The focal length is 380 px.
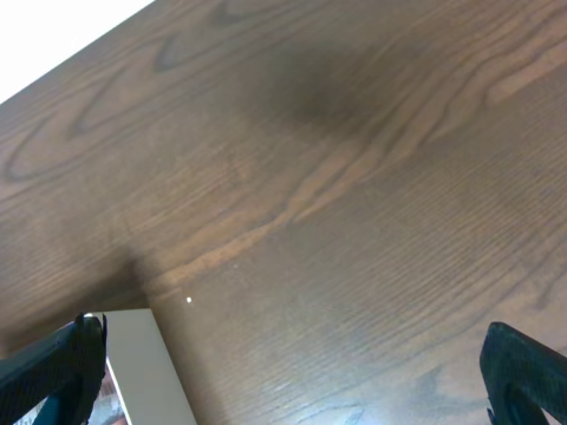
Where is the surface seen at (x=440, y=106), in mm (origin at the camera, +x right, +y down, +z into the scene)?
(157, -106, 380)

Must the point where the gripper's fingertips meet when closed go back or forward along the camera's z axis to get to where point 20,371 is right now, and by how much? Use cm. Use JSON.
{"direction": "back", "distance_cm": 2.3}

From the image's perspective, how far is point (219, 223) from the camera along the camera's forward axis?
1.346ft

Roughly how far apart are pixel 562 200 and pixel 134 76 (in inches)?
19.09

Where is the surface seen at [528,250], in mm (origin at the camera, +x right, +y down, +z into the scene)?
(219, 34, 336)

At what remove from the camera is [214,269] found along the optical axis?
40.2 centimetres

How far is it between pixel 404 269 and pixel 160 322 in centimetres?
25.5

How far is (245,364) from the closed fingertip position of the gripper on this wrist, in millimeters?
305

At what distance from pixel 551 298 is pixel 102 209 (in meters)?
0.466

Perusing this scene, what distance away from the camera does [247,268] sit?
15.49 inches

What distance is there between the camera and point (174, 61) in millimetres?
467

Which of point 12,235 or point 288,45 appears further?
point 12,235

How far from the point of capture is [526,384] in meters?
0.076

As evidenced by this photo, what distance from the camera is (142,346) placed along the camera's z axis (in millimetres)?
361

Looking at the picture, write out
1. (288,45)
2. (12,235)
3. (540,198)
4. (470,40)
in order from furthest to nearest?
(12,235), (288,45), (470,40), (540,198)

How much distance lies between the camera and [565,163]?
0.342 meters

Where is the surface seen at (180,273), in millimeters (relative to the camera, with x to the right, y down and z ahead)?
(-109, 65, 410)

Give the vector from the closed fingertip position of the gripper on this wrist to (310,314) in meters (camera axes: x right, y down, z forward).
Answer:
(0.024, 0.064, 0.275)

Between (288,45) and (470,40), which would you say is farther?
(288,45)

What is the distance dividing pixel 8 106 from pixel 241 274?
0.402 metres

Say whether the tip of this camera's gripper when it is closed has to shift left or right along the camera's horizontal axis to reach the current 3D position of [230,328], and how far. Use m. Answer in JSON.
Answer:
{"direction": "left", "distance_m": 0.054}

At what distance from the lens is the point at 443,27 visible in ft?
1.295

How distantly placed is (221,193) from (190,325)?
0.464 feet

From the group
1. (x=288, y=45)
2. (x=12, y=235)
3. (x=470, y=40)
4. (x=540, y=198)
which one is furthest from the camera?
(x=12, y=235)

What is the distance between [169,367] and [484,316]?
302mm

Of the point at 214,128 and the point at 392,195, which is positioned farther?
the point at 214,128

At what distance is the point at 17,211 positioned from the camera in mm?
477
